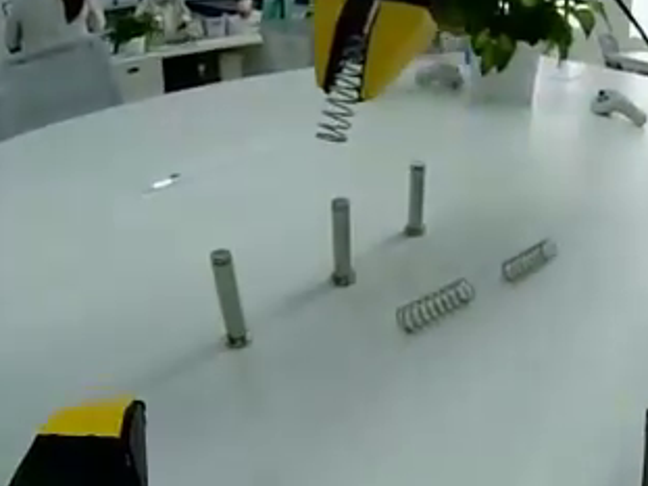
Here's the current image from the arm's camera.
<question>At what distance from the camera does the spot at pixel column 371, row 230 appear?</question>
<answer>It's 359 mm away.</answer>
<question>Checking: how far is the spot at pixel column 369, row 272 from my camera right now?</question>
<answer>The spot at pixel column 369, row 272 sits about 306 mm away.</answer>
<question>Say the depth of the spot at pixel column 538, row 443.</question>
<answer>Maybe 169 mm.</answer>
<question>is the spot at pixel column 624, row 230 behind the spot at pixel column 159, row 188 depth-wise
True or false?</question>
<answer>False</answer>
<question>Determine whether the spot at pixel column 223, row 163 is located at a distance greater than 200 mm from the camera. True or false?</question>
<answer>True</answer>
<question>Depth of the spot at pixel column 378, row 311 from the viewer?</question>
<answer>The camera is 267 mm from the spot at pixel column 378, row 311.</answer>
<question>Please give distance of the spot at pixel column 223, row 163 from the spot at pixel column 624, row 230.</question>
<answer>~447 mm</answer>
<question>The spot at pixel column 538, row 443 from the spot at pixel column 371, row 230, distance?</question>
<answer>approx 224 mm</answer>
